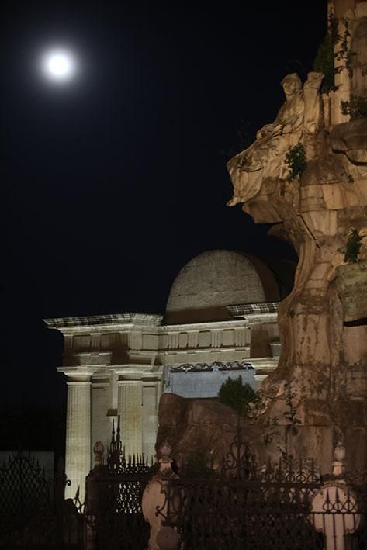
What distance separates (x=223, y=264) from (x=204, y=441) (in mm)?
17975

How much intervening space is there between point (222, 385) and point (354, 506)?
1893cm

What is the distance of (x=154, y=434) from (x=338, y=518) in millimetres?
22711

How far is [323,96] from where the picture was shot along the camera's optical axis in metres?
19.5

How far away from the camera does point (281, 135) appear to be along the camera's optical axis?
19.5m

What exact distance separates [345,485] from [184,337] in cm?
2244

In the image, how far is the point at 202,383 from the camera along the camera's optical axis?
36.3 m

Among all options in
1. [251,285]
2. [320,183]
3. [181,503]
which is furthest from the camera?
[251,285]

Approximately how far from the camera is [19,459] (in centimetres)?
1964

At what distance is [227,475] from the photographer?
16469mm

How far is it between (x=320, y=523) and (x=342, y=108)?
7.17m

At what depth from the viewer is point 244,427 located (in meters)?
18.9

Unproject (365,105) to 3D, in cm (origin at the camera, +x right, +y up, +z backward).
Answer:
(282, 263, -1891)

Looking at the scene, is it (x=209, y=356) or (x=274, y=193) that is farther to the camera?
(x=209, y=356)

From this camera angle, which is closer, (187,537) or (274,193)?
(187,537)

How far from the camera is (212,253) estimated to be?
37.1 m

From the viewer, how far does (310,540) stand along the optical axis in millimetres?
15164

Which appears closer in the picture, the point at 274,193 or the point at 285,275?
the point at 274,193

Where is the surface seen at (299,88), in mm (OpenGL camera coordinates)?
(1871, 3027, -19766)

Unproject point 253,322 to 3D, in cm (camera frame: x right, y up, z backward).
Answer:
(197, -134, -3447)

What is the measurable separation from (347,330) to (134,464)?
399cm

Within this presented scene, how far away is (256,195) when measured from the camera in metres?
19.7

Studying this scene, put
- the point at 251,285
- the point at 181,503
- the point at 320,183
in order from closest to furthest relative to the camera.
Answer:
the point at 181,503 → the point at 320,183 → the point at 251,285
